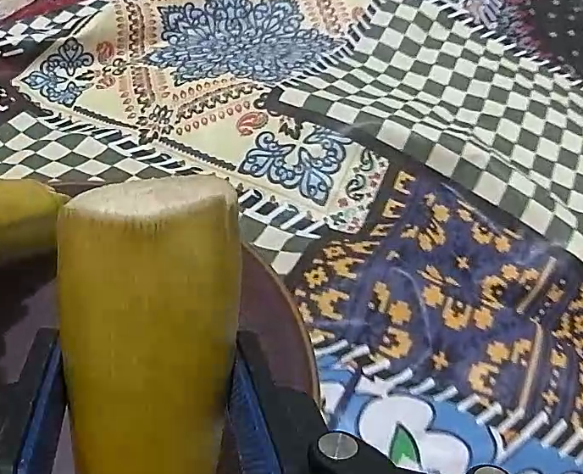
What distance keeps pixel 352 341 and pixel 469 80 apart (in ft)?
0.746

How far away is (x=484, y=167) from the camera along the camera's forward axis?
26.5 centimetres

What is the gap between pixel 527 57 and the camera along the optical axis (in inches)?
14.41

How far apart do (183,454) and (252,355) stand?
2.7 cm

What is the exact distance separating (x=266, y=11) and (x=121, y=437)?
348mm

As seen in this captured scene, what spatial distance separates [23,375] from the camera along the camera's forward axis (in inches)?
3.44

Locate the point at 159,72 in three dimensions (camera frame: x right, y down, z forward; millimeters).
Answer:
(-82, -106, 319)

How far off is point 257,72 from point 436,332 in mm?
189

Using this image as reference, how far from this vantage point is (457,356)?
0.202 meters

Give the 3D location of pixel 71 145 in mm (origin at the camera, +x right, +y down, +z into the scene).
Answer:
(-124, -53, 277)

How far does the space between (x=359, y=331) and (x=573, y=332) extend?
127 millimetres

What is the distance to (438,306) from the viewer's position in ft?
0.693

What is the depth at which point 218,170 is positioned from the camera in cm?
27.9

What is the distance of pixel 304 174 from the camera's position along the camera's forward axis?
0.870 ft

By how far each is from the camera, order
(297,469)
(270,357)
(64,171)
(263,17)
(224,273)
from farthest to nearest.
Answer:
(263,17) → (64,171) → (270,357) → (224,273) → (297,469)

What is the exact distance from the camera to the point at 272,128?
0.918 ft

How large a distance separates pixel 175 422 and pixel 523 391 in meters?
0.152

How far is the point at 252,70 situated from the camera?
1.026ft

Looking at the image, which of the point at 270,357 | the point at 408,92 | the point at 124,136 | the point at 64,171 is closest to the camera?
the point at 270,357

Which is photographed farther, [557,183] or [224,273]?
[557,183]

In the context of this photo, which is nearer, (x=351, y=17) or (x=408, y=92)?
(x=408, y=92)

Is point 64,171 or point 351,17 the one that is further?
point 351,17

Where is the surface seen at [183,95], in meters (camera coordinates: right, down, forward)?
(-0.061, -0.083, 0.296)
